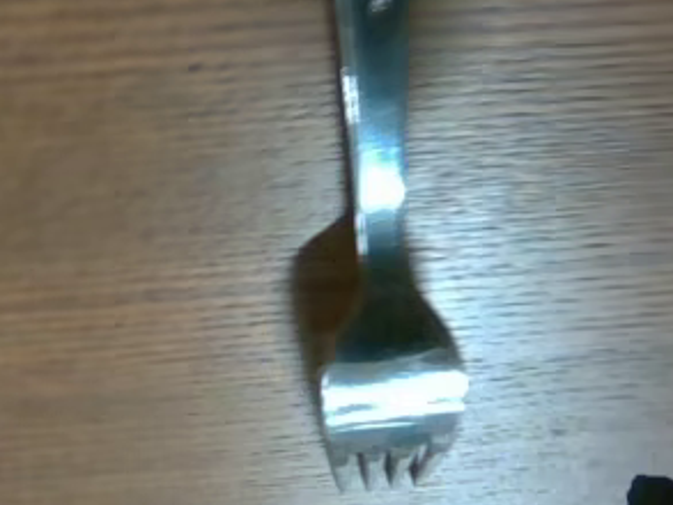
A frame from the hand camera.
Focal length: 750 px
Find the depth of the point at (42,235).
a. 19.5 centimetres b. 12.3 centimetres c. 7.8 centimetres
Answer:
b. 12.3 centimetres
distance from camera to the point at (134,88)?
a. 1.6 centimetres b. 5.8 centimetres c. 3.0 centimetres d. 11.1 centimetres
Answer:
d. 11.1 centimetres
Distance between the point at (561,230) and the point at (391,324) please
a. 6.0 centimetres b. 3.5 centimetres
Answer:
b. 3.5 centimetres
camera to the point at (354,366) distance pls
a. 14.0 centimetres b. 29.5 centimetres
Answer:
a. 14.0 centimetres
Depth to the point at (561,230), please.
a. 29.4 centimetres b. 6.6 centimetres c. 14.0 centimetres d. 61.8 centimetres
Answer:
c. 14.0 centimetres
Please report the distance between the lens and the point at (400,12).
a. 5.1 centimetres b. 11.0 centimetres
Answer:
b. 11.0 centimetres
Give an estimate of the distance between the point at (134,88) and the point at (42,235).
a. 1.5 centimetres b. 7.0 centimetres c. 15.4 centimetres d. 3.2 centimetres
Answer:
d. 3.2 centimetres
Is the point at (391,324) less than 10 centimetres out from the lens?
a. Yes b. No
Answer:
b. No
